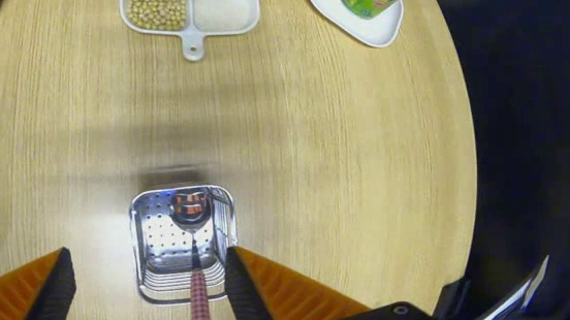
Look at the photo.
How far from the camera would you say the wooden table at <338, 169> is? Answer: 36.2 cm
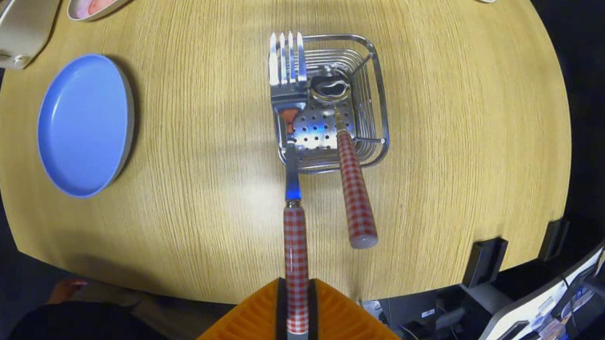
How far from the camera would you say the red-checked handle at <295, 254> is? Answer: 12.5 cm
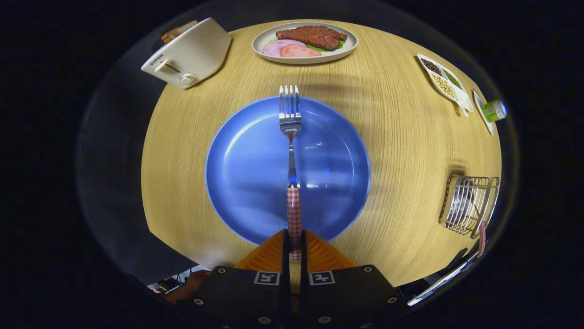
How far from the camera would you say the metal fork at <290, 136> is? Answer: 15.3 cm
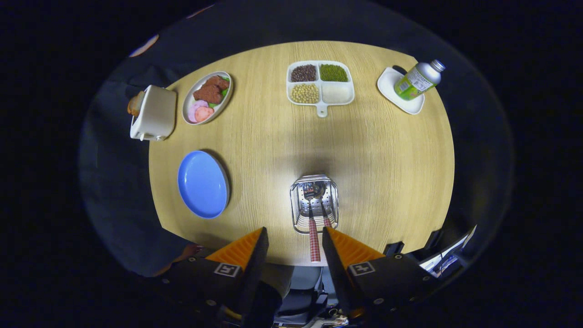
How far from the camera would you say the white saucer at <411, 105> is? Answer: 24.6 cm
